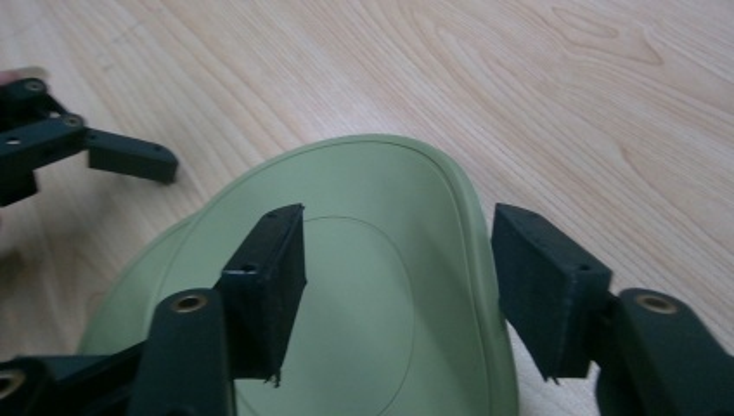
Between the spot at (300, 189) and the spot at (381, 30), the one that comes first in depth is the spot at (300, 189).
The spot at (707, 40) sits deeper in the scene than the spot at (610, 278), by 0.110 meters.
The camera sees the spot at (141, 196) at a depth of 0.210 meters.
The range from the camera to the spot at (362, 345) is 0.129 meters.
The spot at (411, 130) has a depth from the camera of 0.191 meters.
